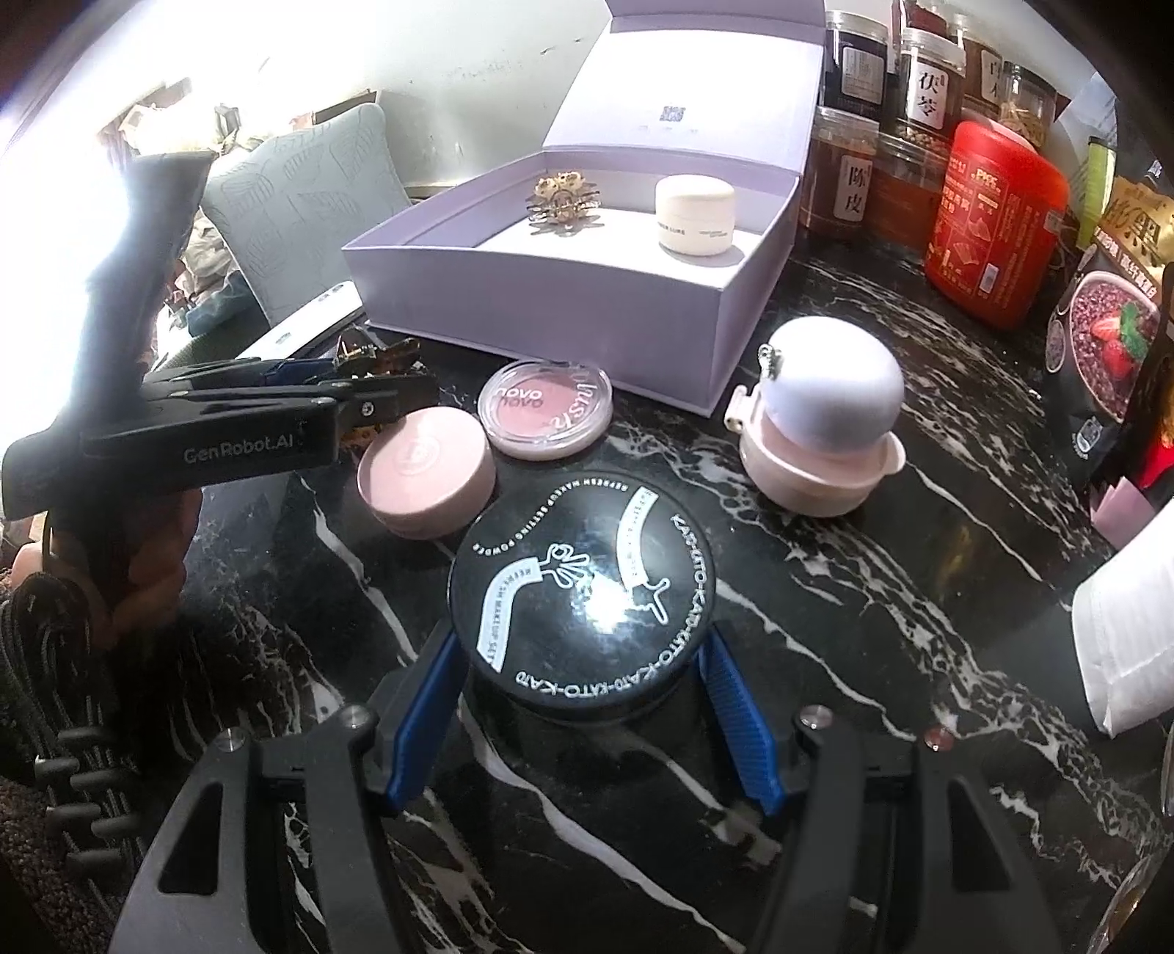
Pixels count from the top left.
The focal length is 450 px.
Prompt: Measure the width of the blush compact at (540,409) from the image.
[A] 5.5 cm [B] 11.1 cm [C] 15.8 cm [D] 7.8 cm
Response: A

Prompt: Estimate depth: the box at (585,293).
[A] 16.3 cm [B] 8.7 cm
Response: A

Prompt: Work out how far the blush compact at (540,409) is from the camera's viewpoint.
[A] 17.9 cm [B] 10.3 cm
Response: A

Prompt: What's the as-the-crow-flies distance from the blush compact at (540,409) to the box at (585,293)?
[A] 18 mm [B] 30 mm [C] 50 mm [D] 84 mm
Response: C

